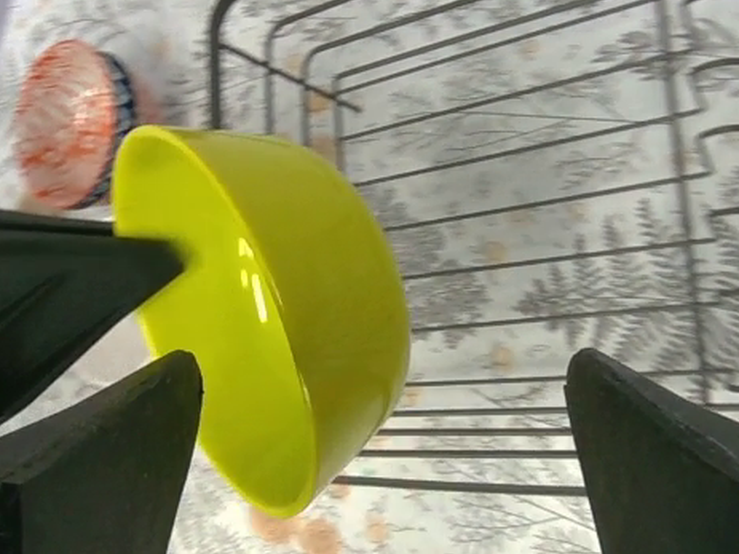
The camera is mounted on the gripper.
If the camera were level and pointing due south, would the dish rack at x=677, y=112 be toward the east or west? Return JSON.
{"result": "west"}
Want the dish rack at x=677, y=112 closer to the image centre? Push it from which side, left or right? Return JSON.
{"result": "right"}
